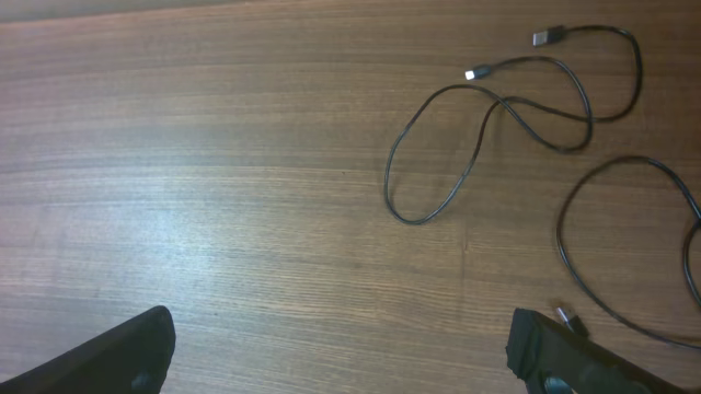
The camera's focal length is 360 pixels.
Query: Work out how far the surface at <38, 112> is from the surface at <489, 218>.
A: 57.7 cm
B: 40.0 cm
Result: A
Query: whats closer to the camera the surface at <38, 112> or the surface at <489, 218>
A: the surface at <38, 112>
B: the surface at <489, 218>
Result: B
Query: The surface at <489, 298> — depth?
A: 31.8 cm
B: 4.0 cm
C: 8.0 cm
D: 16.0 cm
Result: A
Query: What's the distance to the surface at <337, 357> from the camera position?
A: 17.5 cm
B: 5.1 cm
C: 9.4 cm
D: 32.3 cm
Result: D
Query: I'd like the distance from the camera to the surface at <685, 253>.
A: 30.2 cm
B: 14.5 cm
Result: A
Query: What depth would a depth sensor at the camera report for the surface at <216, 181>?
A: 11.7 cm
B: 39.6 cm
C: 6.3 cm
D: 21.5 cm
Result: B
Query: Please tell me the depth of the surface at <700, 83> as seen from the camera.
A: 34.4 cm
B: 7.4 cm
C: 15.9 cm
D: 74.4 cm
Result: A
